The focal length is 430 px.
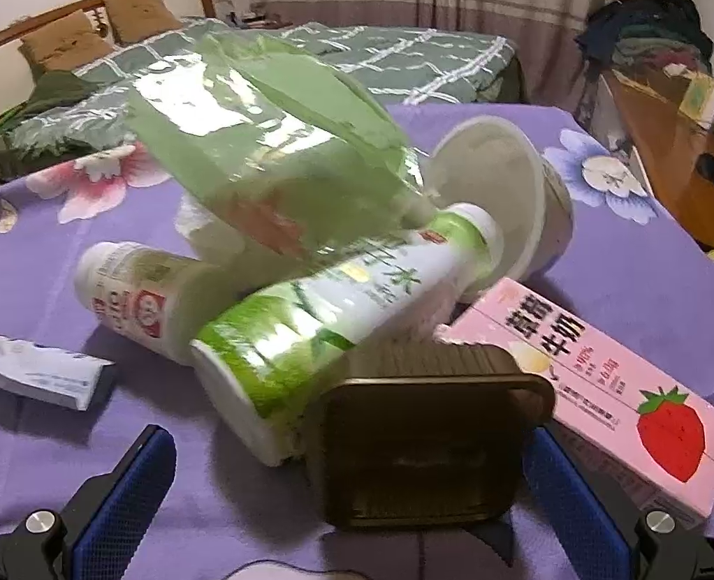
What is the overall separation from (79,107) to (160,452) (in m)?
1.62

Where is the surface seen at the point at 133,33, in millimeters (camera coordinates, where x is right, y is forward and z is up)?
(-1198, 1804, 1427)

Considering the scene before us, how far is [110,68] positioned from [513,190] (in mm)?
2070

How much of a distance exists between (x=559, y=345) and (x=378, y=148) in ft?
0.35

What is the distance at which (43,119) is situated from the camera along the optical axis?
117.9 cm

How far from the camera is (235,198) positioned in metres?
0.15

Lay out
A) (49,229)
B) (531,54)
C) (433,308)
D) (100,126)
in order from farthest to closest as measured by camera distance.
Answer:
1. (531,54)
2. (100,126)
3. (49,229)
4. (433,308)

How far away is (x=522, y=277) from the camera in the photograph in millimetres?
180

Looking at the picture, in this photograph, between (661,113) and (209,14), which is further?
(209,14)

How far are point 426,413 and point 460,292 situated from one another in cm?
7.0

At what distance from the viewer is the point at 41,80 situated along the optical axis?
53.46 inches

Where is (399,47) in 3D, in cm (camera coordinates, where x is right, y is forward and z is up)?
(17.6, 150.7, 96.6)

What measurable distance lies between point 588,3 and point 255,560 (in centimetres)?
304.8

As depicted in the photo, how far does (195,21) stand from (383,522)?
2.74 meters

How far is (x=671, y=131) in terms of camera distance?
1.02m

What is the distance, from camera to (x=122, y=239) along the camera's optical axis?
268 mm

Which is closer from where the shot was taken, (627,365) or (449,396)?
(449,396)

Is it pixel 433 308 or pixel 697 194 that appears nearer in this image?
pixel 433 308

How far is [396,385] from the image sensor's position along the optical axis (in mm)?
104

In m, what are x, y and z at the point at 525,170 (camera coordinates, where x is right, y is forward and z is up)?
(0.074, 0.174, 0.053)

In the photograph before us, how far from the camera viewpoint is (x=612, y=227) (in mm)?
273

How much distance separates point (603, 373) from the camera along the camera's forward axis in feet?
0.44

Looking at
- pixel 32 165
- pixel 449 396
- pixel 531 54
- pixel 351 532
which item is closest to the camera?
pixel 449 396
